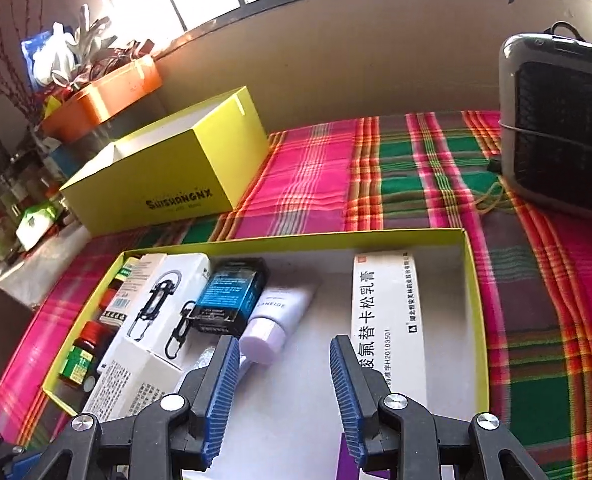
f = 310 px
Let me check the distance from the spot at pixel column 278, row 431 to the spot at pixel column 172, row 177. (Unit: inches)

10.0

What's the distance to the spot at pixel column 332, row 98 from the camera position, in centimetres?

49.4

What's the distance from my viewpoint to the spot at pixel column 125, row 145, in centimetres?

44.5

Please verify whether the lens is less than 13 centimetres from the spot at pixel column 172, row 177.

No.

